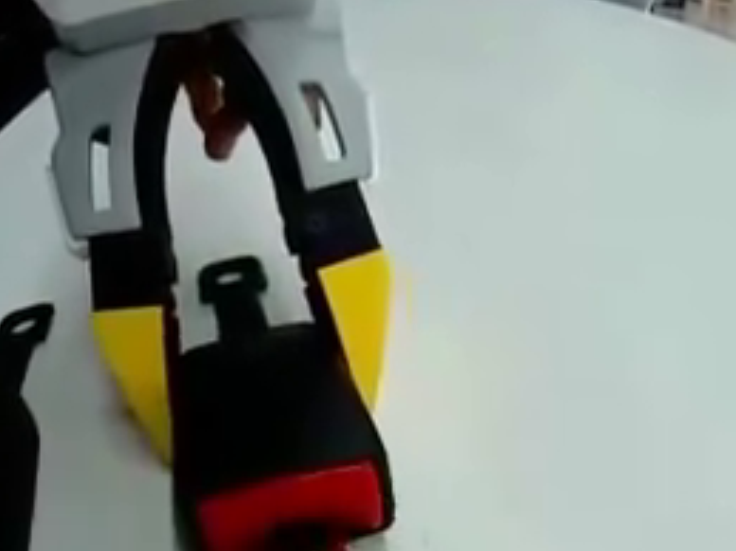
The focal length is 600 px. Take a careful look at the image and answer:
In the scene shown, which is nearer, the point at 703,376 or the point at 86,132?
the point at 86,132

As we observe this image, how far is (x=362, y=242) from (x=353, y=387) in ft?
0.152

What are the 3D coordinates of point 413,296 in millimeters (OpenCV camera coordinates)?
(18, 8, 235)

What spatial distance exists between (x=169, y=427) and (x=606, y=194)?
10.14 inches

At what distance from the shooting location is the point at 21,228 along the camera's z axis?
1.103ft

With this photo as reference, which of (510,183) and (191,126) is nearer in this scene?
(510,183)

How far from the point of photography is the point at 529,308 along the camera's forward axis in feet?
0.738

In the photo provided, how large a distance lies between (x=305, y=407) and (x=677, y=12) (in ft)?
20.104

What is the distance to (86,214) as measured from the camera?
16.2 cm

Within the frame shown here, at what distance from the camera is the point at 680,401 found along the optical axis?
0.179 m

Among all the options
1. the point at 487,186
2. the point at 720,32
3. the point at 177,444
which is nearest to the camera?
the point at 177,444

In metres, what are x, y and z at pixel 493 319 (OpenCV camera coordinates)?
(0.046, 0.015, 0.220)

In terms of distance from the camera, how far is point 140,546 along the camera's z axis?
14.2cm

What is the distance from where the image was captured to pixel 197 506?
0.126 meters

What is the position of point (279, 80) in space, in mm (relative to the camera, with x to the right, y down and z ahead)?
(-26, -61, 177)

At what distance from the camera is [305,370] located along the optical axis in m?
0.160

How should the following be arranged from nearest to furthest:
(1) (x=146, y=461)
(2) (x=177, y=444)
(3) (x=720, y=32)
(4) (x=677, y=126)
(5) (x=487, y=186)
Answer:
(2) (x=177, y=444), (1) (x=146, y=461), (5) (x=487, y=186), (4) (x=677, y=126), (3) (x=720, y=32)

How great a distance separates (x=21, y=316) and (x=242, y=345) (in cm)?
13.8

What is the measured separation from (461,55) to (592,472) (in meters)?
0.560

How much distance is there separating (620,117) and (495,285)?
0.931ft

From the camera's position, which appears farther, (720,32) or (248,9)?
(720,32)

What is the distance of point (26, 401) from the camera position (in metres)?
0.196

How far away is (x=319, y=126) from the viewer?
0.181 metres
